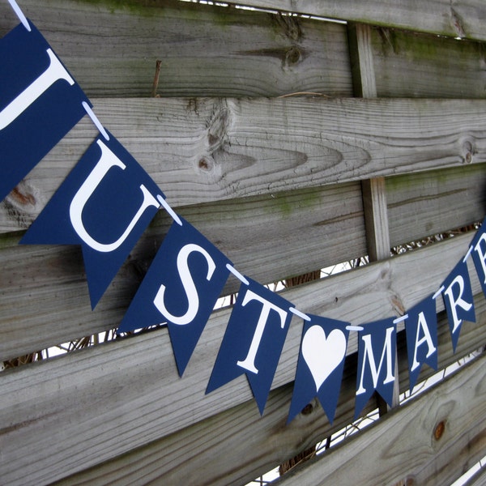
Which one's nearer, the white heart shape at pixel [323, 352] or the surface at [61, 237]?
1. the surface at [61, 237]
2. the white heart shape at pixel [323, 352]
1
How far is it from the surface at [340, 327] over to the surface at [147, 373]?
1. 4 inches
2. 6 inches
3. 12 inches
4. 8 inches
3
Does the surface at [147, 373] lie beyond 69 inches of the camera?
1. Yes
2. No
2
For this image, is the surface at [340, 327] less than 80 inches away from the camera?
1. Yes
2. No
1
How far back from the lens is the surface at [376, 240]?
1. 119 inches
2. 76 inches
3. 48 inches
3
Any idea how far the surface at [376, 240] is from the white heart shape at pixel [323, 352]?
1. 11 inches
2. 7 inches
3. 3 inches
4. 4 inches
2
